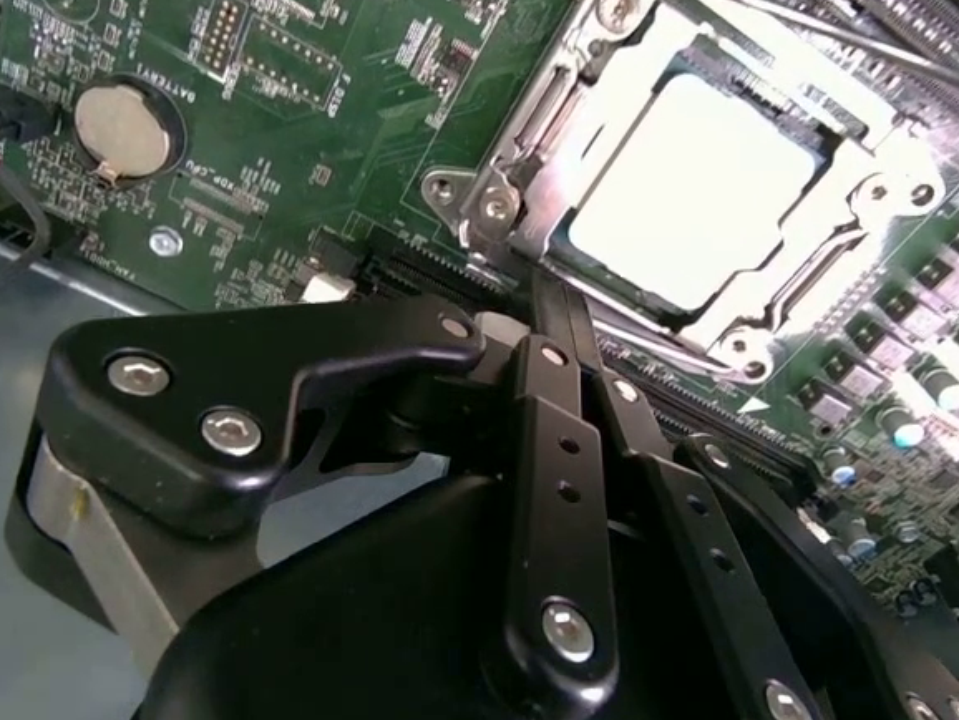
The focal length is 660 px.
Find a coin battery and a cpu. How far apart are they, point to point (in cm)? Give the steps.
Coin battery: at (123, 130), depth ≈ 14.1 cm
Cpu: at (691, 191), depth ≈ 14.1 cm
Gap in the image plane ≈ 12.3 cm
Depth gap = 14.1 - 14.1 = 0.0 cm
Total distance = sqrt(gap in the image plane^2 + depth gap^2) = sqrt(12.3^2 + 0.0^2) = 12.3 cm
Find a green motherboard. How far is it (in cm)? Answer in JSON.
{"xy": [304, 57], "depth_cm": 13.8}
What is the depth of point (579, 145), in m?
0.138
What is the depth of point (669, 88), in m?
0.131
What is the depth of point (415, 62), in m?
0.137
